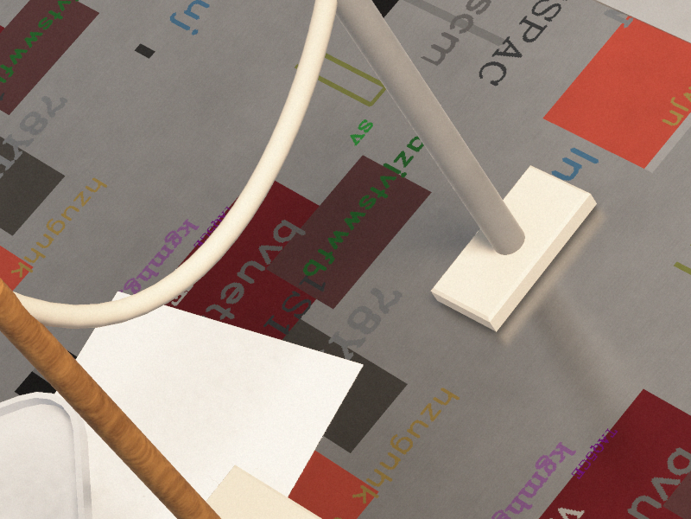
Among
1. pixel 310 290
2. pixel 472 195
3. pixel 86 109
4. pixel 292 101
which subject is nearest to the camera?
pixel 292 101

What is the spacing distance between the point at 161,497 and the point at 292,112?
0.230 metres

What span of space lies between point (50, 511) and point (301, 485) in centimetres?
17.3

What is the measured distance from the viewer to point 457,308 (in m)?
1.753

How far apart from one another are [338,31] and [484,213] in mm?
271

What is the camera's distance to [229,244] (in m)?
1.575

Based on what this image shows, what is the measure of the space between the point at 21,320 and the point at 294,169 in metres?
0.434

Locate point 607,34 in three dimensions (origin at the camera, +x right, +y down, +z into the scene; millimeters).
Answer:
(167, -143, 1837)

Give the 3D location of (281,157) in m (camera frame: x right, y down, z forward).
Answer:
(-0.035, -0.056, 1.579)

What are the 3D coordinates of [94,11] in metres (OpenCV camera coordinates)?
(-0.179, -0.176, 2.053)

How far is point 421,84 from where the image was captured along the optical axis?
1.631m

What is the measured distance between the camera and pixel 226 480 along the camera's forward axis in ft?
5.720

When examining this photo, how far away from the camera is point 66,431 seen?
183.6cm

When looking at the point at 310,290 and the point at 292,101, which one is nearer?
the point at 292,101

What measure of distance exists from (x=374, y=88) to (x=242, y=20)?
137mm

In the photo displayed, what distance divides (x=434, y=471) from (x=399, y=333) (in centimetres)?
10.8

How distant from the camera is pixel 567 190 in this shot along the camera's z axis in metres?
1.758

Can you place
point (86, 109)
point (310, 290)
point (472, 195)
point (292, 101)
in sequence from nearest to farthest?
point (292, 101) → point (472, 195) → point (310, 290) → point (86, 109)

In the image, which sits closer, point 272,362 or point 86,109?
point 272,362

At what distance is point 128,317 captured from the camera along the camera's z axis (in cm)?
154.2

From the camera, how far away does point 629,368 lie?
1684 mm

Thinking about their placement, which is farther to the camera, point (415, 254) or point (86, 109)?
point (86, 109)

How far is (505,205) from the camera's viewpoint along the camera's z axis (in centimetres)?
173.0
